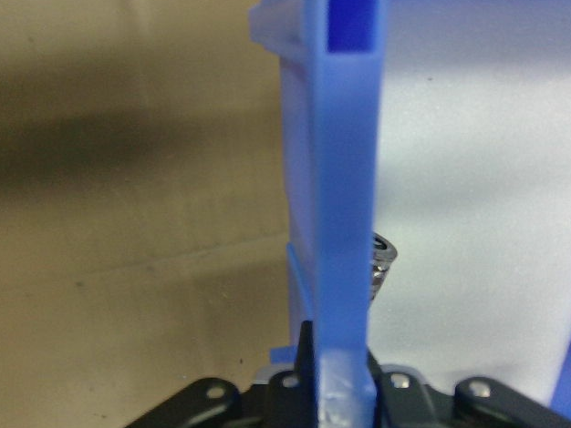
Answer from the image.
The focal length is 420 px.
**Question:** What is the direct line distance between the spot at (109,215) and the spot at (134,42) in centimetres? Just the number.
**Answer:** 14

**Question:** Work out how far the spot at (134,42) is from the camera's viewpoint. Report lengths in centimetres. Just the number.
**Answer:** 31

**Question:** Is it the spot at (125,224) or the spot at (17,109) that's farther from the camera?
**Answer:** spot at (125,224)

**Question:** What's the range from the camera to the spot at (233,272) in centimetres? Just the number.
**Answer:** 39

